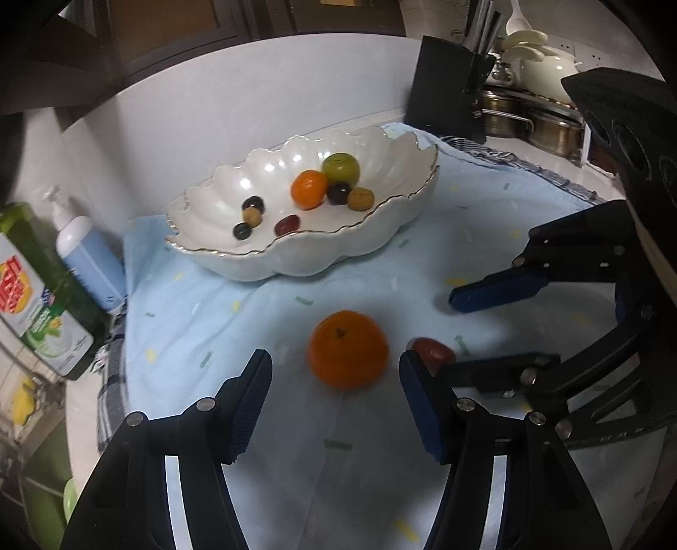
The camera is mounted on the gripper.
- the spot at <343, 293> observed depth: 7.8 in
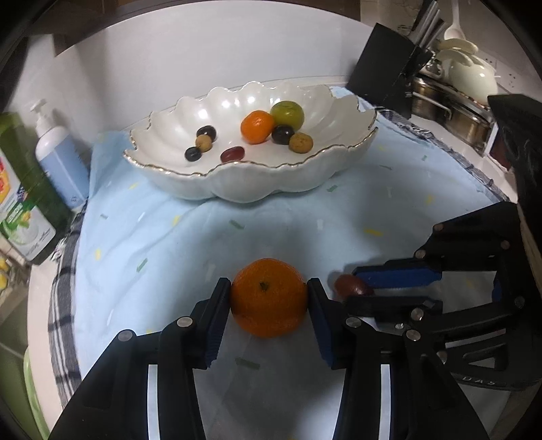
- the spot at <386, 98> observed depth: 13.4 in
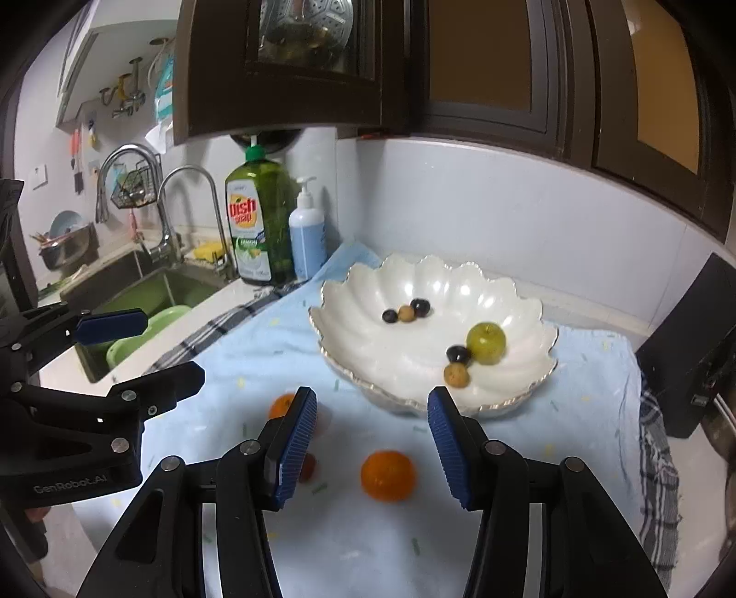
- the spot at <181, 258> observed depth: 25.5 in
